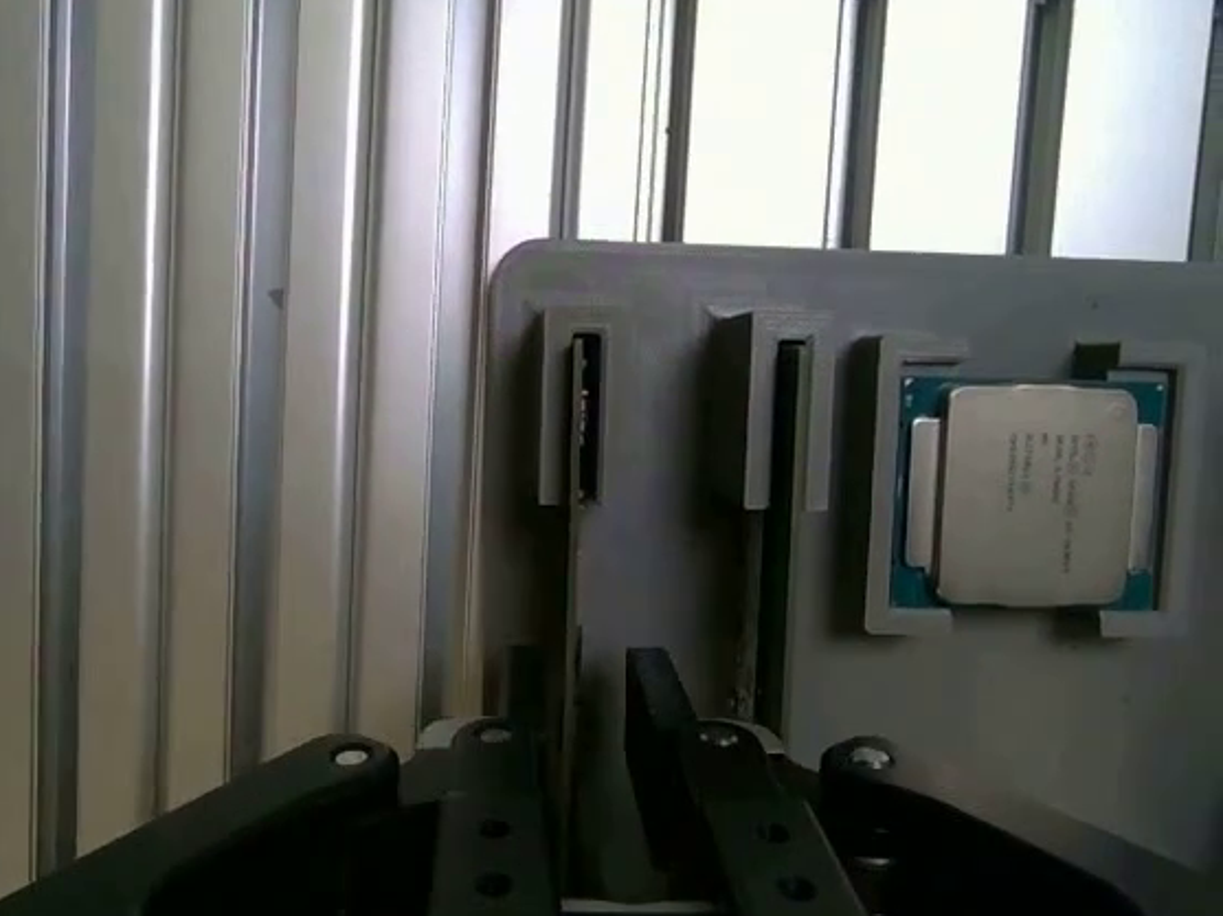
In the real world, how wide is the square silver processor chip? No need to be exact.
4cm.
